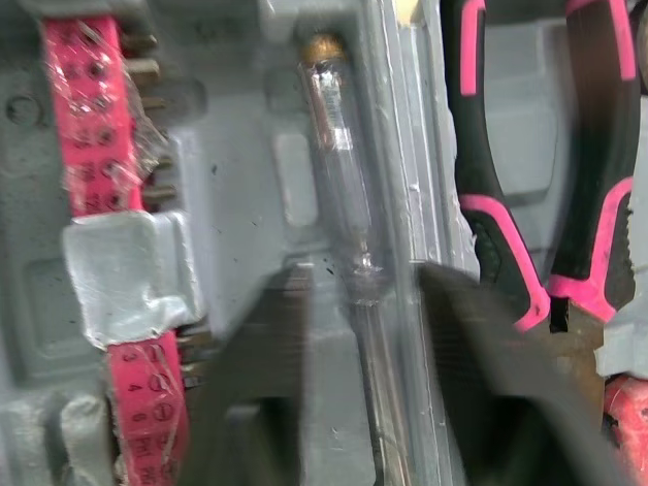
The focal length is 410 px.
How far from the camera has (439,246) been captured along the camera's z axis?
0.356 feet

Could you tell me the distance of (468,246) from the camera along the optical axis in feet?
0.370

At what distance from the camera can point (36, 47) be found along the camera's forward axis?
10.1 cm

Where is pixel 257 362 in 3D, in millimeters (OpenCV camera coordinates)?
(-11, 19, 66)

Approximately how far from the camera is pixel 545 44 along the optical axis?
4.76 inches

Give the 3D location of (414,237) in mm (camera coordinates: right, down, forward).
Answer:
(24, -1, 107)

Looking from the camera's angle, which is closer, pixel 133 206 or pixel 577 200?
pixel 133 206

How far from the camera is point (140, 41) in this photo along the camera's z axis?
0.100 meters

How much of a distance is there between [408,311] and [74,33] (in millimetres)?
106

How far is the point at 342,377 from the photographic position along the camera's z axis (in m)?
0.111

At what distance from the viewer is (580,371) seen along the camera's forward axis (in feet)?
0.391

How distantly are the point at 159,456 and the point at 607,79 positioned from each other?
6.26 inches

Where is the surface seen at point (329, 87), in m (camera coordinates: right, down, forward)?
(0.001, -0.041, 0.107)

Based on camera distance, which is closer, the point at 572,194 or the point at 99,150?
the point at 99,150

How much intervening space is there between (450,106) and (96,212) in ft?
0.313

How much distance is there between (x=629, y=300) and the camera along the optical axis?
118 mm

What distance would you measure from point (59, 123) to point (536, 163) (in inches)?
5.05

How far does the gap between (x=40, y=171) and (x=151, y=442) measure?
0.246ft

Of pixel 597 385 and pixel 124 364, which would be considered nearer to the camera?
pixel 124 364

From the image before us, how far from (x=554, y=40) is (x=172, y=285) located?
13.2 centimetres

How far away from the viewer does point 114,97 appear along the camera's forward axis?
0.097 m
